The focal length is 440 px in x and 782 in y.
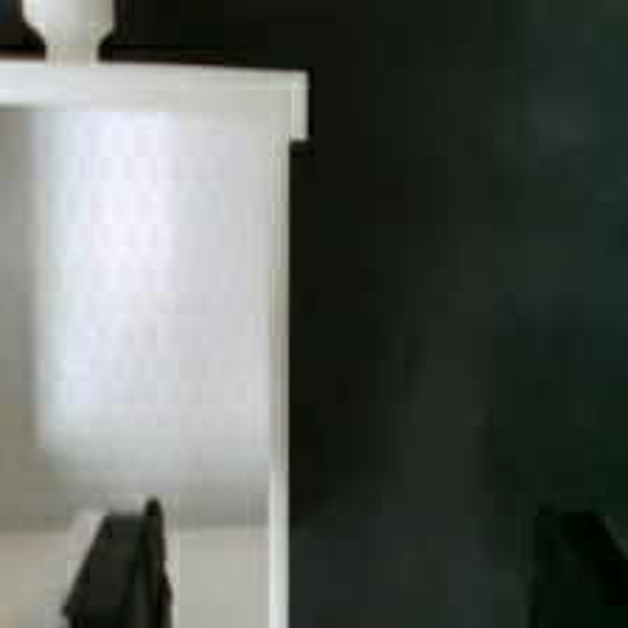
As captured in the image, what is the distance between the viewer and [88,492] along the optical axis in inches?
5.66

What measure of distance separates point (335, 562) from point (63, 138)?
114 mm

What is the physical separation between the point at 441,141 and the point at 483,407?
53 millimetres

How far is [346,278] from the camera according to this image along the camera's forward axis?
0.463ft

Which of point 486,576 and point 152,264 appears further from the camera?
point 486,576

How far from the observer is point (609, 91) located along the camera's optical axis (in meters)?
0.139

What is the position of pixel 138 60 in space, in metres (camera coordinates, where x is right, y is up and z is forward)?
(-0.052, 0.041, 0.129)

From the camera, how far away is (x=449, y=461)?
0.498 ft

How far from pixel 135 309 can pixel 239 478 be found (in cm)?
4.5

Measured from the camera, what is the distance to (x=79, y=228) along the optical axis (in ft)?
0.438

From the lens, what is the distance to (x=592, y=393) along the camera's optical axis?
15.2 centimetres

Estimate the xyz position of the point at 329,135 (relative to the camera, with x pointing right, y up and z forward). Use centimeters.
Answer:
(0.3, 3.0, 13.5)

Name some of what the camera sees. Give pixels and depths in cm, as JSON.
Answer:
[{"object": "black tabletop", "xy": [449, 309], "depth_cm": 14.5}]

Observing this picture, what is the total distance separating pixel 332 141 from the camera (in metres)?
0.135

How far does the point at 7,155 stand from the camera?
12.9cm

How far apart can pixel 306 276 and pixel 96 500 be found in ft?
0.261

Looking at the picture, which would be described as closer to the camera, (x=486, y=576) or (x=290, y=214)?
(x=290, y=214)
